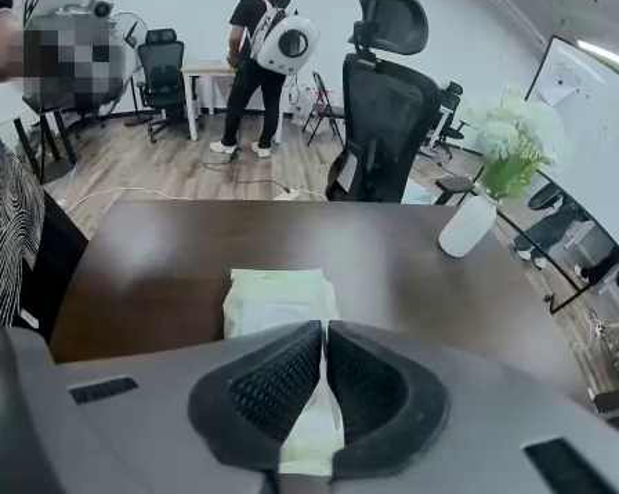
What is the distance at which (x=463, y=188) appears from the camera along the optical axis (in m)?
0.70

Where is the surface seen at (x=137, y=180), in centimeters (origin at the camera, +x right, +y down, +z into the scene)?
(-150.7, -53.5, 148.7)

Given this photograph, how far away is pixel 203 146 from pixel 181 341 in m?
2.29

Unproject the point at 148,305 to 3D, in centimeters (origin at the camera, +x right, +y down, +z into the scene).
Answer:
(-19.0, 7.3, 21.5)

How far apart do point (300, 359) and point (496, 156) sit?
277 millimetres

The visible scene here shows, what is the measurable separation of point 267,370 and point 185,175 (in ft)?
6.41

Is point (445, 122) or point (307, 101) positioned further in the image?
point (445, 122)

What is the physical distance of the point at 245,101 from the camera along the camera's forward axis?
4.884ft

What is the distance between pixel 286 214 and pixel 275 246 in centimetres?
7.0

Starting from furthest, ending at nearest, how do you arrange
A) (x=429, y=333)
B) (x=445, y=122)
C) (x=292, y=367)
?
1. (x=445, y=122)
2. (x=429, y=333)
3. (x=292, y=367)

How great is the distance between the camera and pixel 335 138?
8.098ft

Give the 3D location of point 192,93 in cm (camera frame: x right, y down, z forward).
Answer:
(-126.2, -155.9, 169.1)

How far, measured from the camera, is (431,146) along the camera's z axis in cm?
295.1

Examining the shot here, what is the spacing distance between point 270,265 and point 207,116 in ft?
10.45

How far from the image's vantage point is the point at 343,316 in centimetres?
24.6

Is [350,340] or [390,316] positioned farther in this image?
[390,316]

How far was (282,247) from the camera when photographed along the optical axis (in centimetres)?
30.0

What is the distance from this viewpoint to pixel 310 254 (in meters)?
0.30

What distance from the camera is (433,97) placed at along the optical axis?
1.307 ft

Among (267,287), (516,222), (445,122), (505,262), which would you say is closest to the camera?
(267,287)

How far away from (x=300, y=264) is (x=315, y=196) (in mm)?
1425

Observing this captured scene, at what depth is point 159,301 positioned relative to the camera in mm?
222

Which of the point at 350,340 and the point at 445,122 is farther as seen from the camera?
the point at 445,122
